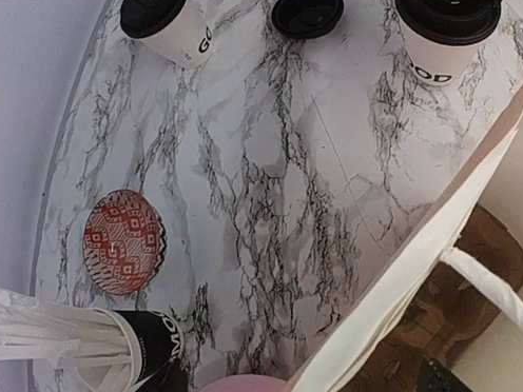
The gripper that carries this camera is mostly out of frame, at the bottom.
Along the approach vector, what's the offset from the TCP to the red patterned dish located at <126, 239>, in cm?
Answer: 28.0 centimetres
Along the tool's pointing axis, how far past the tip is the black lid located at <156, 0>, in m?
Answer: 0.321 metres
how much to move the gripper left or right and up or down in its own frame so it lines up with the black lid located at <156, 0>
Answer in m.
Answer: Left by 0.155 metres, up by 0.145 metres
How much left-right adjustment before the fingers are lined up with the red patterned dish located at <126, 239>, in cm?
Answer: Left by 21.3 centimetres
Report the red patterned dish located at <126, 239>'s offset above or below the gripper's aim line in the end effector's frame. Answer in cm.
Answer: Down by 12.8 centimetres
